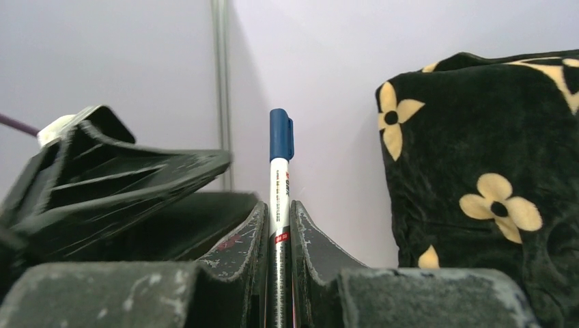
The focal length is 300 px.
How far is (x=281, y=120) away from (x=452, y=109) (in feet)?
1.381

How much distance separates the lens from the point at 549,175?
0.413m

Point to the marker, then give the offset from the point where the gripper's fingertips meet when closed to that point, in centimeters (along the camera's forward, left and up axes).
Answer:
(280, 170), offset (0.3, 0.1, 1.8)

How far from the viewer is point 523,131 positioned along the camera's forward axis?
0.427 meters

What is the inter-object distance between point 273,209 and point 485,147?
0.439 m

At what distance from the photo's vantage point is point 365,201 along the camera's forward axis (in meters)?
0.768

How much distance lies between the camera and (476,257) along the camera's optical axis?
0.435m

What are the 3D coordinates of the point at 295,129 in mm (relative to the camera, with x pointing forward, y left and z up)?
(828, -16, 102)

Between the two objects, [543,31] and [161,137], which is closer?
[543,31]

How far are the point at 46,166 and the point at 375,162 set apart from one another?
675 millimetres

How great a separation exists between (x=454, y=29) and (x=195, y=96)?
651mm

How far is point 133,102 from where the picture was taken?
0.663 metres

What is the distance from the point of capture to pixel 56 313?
3.1cm

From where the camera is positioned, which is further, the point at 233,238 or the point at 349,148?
the point at 349,148

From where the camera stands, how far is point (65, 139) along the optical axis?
180 millimetres

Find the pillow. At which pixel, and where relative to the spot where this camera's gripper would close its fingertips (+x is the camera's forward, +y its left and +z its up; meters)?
(478,178), offset (0.293, -0.289, 0.002)

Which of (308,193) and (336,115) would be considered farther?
(308,193)

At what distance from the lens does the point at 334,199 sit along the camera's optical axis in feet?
2.642

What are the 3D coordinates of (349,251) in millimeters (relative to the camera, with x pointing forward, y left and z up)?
(810, -166, -235)
